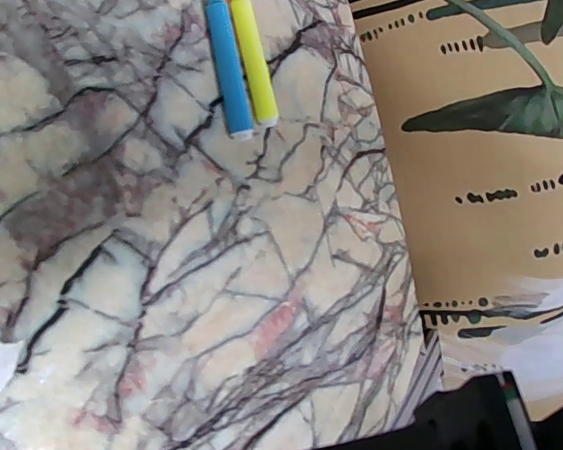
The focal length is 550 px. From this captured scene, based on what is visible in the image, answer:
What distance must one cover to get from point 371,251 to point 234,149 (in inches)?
9.41

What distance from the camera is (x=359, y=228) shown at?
53.4cm

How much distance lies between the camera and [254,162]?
38.7cm

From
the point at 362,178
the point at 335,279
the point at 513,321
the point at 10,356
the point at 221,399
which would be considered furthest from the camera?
the point at 513,321

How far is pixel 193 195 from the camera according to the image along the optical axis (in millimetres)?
329

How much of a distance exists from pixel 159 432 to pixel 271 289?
0.144m

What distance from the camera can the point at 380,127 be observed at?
24.25 inches

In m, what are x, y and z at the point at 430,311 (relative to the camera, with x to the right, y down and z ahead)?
(0.210, 0.121, 0.735)

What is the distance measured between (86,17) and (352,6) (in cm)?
45.5

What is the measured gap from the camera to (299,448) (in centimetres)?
40.1

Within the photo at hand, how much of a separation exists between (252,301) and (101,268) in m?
0.132

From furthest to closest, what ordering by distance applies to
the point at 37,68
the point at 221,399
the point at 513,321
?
the point at 513,321, the point at 221,399, the point at 37,68

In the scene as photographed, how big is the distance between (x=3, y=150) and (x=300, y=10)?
34.0 cm

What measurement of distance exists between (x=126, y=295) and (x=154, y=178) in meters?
0.070

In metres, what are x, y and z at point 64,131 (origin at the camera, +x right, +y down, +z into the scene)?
(-0.107, -0.046, 0.248)

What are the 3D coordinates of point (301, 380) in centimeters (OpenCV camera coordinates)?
(1.6, 12.2, 41.4)

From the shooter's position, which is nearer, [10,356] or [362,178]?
[10,356]

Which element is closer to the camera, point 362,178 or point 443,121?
point 362,178

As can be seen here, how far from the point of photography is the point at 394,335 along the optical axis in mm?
594

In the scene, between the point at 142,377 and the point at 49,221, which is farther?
the point at 142,377

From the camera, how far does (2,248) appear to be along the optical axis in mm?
214

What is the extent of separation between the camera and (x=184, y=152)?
0.324 m

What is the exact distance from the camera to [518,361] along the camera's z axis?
0.698 meters
